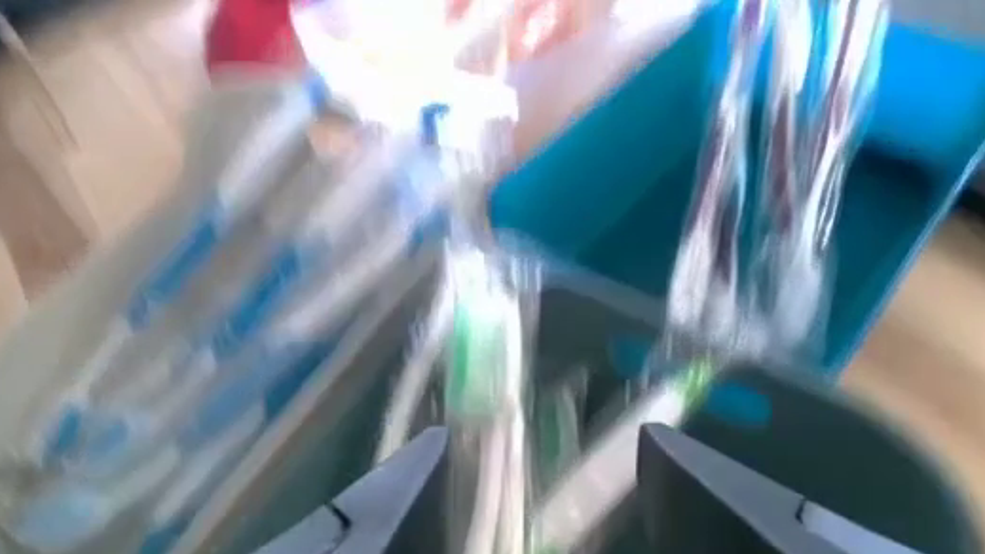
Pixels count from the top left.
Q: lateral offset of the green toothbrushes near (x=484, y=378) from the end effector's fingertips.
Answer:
1.4 centimetres left.
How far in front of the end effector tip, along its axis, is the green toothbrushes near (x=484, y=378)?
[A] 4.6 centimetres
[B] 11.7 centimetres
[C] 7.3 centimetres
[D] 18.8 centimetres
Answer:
[A] 4.6 centimetres
